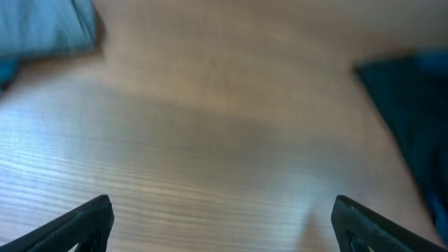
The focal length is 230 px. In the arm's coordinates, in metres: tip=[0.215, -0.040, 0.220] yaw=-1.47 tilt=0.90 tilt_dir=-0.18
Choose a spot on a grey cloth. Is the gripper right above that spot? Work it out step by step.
Grey cloth: pixel (47, 26)
Going straight down, the gripper lands at: (165, 216)
Error right in the picture ≈ -0.181 m
Error up in the picture ≈ 0.228 m
Picture right, in the arm's axes = (cos(yaw), sin(yaw)) = (cos(-1.47), sin(-1.47)) = (0.101, -0.995)
Picture up, in the arm's axes = (-sin(yaw), cos(yaw)) = (0.995, 0.101)
Move = error right × picture right + error up × picture up = -0.181 × (0.101, -0.995) + 0.228 × (0.995, 0.101) = (0.209, 0.203) m
Goal = tip + move = (0.215, -0.040) + (0.209, 0.203) = (0.424, 0.163) m
Distance to move = √(0.209² + 0.203²) = 0.291 m
Lined up (within 0.02 m)? 0.291 ≥ 0.02, so no
